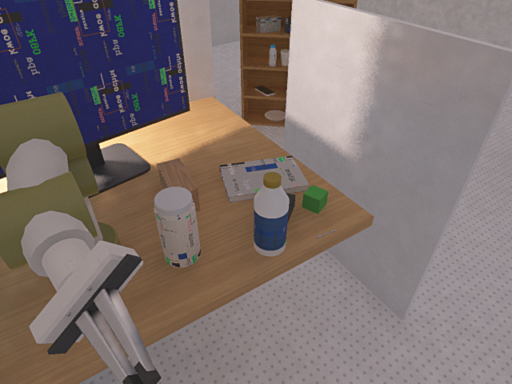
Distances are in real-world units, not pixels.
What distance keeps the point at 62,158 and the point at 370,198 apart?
39.55 inches

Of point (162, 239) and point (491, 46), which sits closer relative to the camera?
point (162, 239)

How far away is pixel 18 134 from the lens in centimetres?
45.3

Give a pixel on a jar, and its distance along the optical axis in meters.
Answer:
(178, 226), 0.581 meters

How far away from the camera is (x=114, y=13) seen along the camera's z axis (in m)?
0.73

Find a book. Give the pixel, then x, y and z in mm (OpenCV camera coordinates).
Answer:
(252, 173), at (-8, -44, 852)

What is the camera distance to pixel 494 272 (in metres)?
1.49

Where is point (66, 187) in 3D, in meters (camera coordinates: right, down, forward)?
(-0.232, -0.005, 0.441)

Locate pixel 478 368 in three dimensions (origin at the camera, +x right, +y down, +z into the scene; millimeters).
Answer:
(726, 577, 1180)

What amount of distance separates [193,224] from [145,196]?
254 mm

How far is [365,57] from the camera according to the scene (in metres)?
1.06

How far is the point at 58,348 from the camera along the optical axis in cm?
37.5

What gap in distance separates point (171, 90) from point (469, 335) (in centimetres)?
128.0

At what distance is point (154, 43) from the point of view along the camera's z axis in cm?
82.4

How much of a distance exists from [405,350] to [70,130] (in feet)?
4.03

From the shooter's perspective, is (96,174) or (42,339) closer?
(42,339)

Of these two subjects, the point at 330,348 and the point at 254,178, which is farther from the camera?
the point at 330,348

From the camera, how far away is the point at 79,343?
53.6 cm

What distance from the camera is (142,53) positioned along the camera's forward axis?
81.4cm
